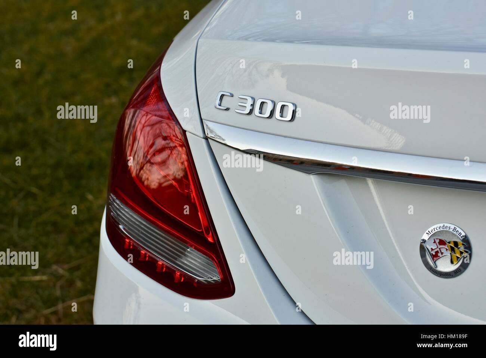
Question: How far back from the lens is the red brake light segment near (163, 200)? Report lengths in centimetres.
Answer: approximately 116.9 cm

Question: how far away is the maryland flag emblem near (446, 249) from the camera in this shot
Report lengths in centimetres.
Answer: approximately 103.6 cm

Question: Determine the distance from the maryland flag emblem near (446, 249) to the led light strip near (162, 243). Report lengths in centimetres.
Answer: approximately 40.3 cm

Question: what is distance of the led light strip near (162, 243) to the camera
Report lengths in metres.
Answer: approximately 1.173 m

